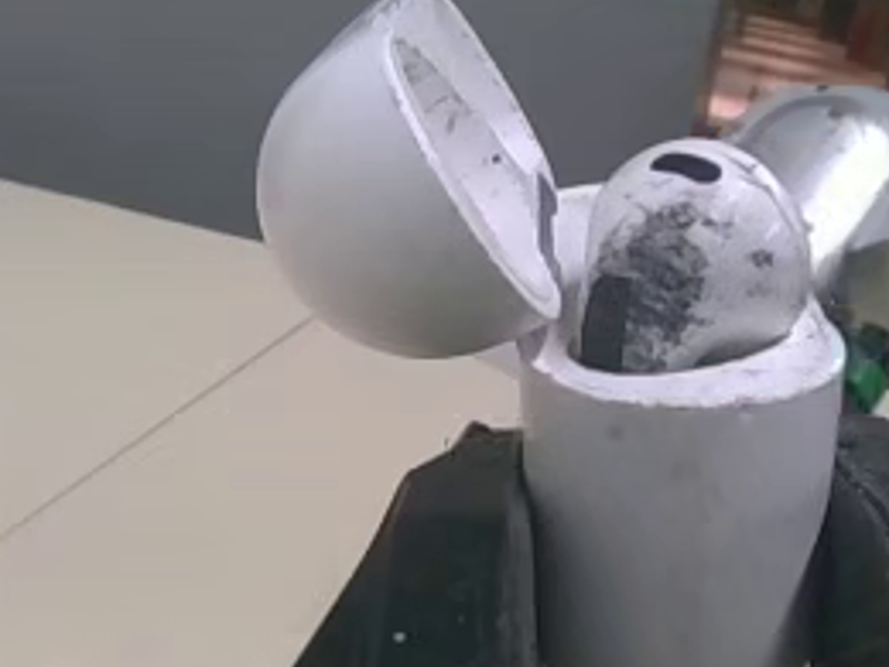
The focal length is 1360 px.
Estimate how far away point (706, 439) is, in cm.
7.6
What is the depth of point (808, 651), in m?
0.09
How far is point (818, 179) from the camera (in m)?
0.31
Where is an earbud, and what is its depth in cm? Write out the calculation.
Pixel: (699, 241)
Edges: (692, 141), (692, 367)
Size in the image = 367 - 141 = 226 px
Actual size ~ 1.4 cm
Depth = focal length * actual size / size in the image = 1360 * 1.4 / 226 = 8.4 cm
